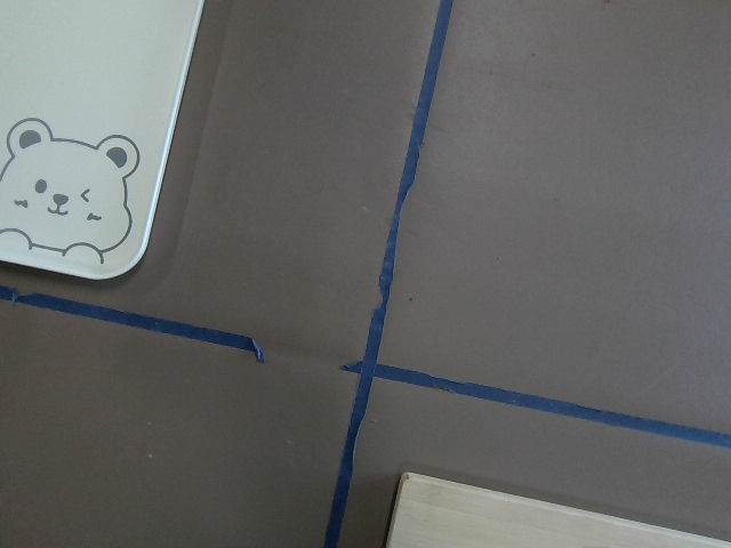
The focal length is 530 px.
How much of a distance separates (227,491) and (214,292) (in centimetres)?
14.7

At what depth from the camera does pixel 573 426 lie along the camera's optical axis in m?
0.398

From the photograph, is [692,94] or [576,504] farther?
[692,94]

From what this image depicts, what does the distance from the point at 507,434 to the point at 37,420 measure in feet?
1.145

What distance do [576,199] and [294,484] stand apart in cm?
30.5

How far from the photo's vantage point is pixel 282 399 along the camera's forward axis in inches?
15.52

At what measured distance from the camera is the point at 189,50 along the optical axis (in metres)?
0.411

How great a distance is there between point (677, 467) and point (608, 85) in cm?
30.1

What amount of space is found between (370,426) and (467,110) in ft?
0.838

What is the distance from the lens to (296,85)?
414mm

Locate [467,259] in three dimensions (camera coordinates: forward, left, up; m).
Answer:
(0.406, -0.077, 0.010)

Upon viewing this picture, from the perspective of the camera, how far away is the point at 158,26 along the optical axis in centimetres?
41.4

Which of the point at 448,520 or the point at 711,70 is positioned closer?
the point at 448,520

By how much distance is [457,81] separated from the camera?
16.43 inches

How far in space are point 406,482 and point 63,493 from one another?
0.250 metres

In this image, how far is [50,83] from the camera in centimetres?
40.9

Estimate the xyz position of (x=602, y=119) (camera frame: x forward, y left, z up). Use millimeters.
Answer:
(417, -186, 121)

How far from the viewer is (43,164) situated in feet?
1.322

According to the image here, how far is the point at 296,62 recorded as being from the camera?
41.6 cm

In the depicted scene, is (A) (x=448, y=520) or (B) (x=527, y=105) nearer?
(A) (x=448, y=520)

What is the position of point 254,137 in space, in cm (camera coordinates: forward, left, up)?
(41.0, 8.7, 10.5)
